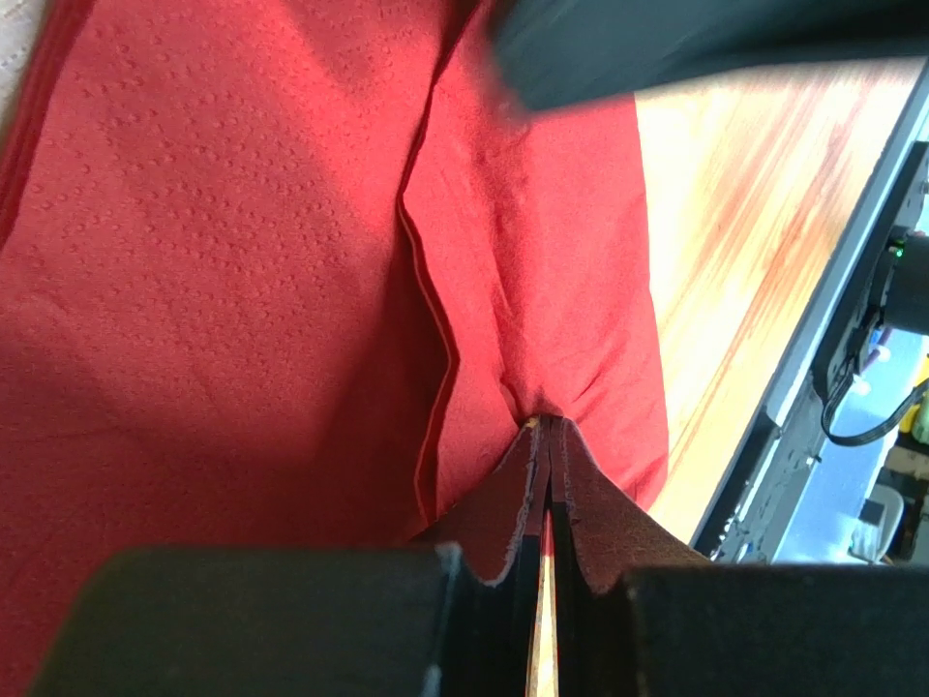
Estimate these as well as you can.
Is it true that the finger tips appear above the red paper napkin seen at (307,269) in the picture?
No.
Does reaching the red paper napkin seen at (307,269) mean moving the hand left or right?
Left, I think.
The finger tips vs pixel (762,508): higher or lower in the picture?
In the picture, the finger tips appear higher than pixel (762,508).
